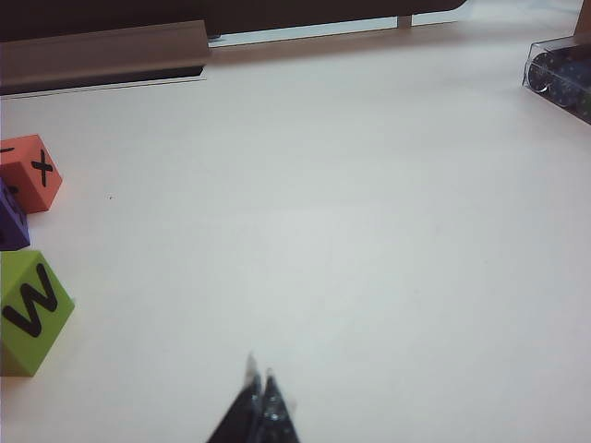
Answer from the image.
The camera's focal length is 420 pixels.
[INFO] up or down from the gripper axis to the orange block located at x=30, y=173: Down
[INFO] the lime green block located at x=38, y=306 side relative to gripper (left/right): Left
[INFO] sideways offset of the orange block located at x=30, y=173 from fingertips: Left: 22.3 cm
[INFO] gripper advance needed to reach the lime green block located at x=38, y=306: 11.5 cm
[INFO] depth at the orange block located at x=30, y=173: 35.4 cm
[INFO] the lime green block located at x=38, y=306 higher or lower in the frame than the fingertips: Higher
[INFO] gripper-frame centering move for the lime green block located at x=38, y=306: Left: 14.4 cm, down: 8.8 cm
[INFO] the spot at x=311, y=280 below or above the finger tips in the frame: Above
